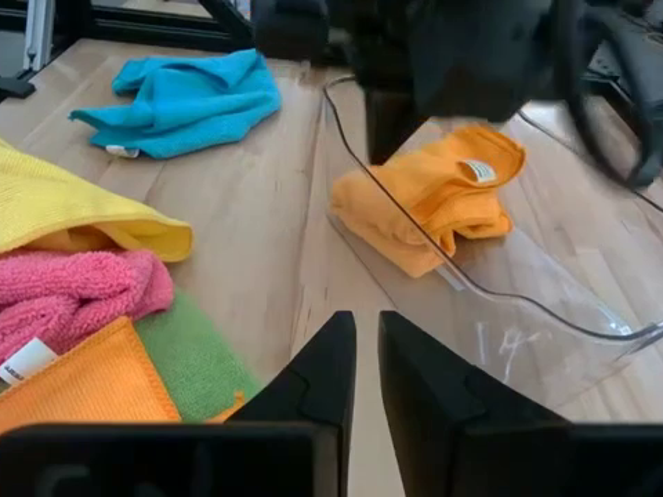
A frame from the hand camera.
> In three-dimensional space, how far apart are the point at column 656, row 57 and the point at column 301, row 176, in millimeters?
about 3953 millimeters
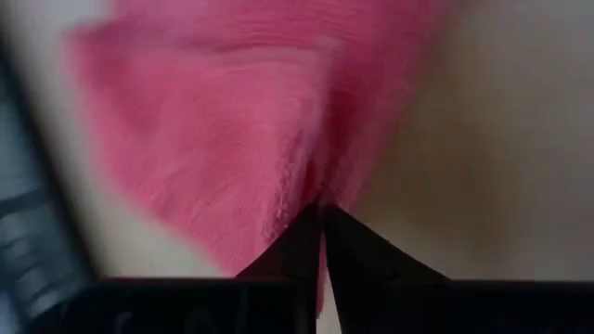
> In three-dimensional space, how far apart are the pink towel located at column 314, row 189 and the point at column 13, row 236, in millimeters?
about 250 millimeters
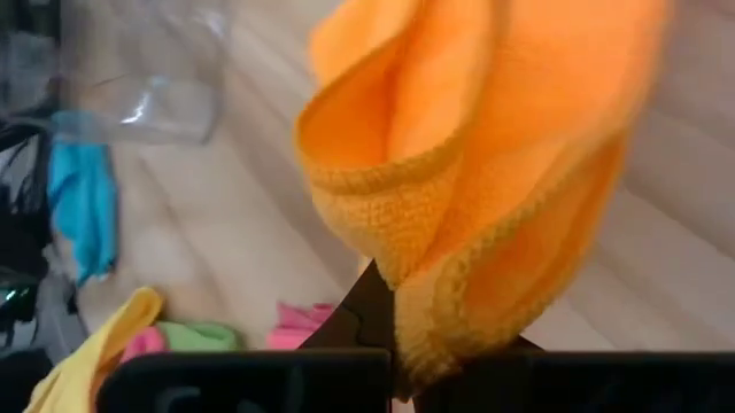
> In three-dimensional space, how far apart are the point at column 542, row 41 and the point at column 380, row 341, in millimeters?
about 136 millimeters
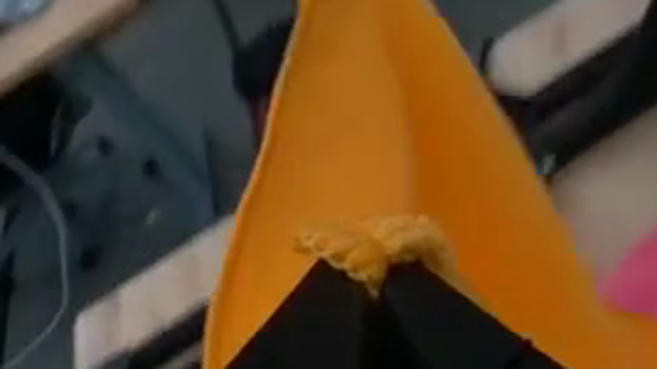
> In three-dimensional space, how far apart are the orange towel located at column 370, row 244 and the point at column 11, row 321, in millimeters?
about 2656 millimeters
